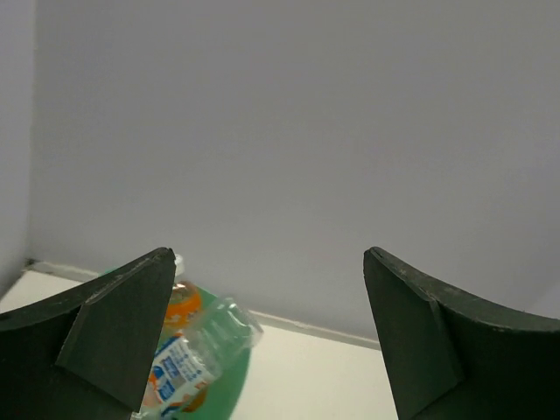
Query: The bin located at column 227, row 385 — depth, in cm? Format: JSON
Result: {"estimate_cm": 40.8}
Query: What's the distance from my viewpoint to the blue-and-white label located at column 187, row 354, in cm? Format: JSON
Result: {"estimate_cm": 36.5}
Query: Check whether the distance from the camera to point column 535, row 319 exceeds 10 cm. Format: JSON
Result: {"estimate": false}
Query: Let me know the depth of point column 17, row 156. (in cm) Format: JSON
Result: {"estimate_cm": 56.3}
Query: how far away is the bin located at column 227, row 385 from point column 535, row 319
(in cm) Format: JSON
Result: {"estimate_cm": 40.3}
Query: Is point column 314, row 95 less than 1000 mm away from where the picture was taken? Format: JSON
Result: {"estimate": true}
